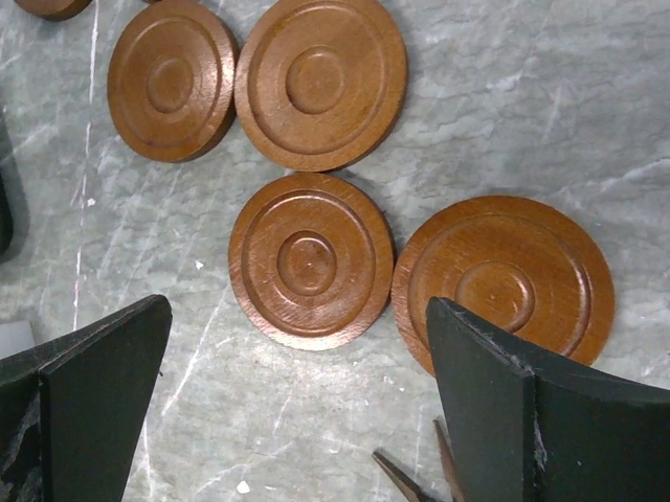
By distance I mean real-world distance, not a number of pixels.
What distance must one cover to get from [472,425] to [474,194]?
0.169m

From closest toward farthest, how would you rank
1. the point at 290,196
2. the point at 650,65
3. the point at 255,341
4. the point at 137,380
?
the point at 137,380 < the point at 650,65 < the point at 290,196 < the point at 255,341

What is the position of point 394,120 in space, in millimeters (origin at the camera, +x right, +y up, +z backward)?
(33, 74, -258)

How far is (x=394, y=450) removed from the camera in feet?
0.912

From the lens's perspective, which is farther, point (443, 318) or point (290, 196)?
point (290, 196)

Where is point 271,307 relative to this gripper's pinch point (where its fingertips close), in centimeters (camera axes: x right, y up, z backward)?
(-2.8, -1.8, -14.1)

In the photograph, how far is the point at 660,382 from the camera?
22.9 cm

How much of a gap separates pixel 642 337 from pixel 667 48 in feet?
0.458

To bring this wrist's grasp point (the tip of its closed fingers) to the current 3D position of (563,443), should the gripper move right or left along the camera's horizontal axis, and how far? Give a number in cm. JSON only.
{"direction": "right", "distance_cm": 4.6}

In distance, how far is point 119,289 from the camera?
0.345 m

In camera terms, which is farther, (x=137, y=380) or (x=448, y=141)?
(x=448, y=141)

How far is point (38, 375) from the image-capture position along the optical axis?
0.080m

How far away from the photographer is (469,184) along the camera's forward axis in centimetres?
25.4

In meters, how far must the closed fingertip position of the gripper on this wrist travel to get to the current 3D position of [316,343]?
0.137

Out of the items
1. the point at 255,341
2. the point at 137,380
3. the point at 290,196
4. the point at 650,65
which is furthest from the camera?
the point at 255,341

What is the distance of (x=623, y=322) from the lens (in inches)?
9.18

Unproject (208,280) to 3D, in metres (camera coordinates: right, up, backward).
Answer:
(-0.089, -0.021, -0.316)

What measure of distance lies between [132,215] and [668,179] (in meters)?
0.333

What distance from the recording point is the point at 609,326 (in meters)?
0.225

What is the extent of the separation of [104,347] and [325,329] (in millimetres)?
184

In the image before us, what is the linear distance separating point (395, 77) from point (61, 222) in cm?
29.0

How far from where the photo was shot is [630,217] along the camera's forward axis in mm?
229

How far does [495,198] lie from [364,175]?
0.076 meters

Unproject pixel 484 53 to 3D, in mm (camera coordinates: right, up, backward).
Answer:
(80, 107, -247)

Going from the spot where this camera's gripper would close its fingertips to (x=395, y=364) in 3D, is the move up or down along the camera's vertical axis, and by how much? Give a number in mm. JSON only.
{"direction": "down", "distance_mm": 50}

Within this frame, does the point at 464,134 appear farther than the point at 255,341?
No

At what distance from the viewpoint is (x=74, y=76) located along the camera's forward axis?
0.347m
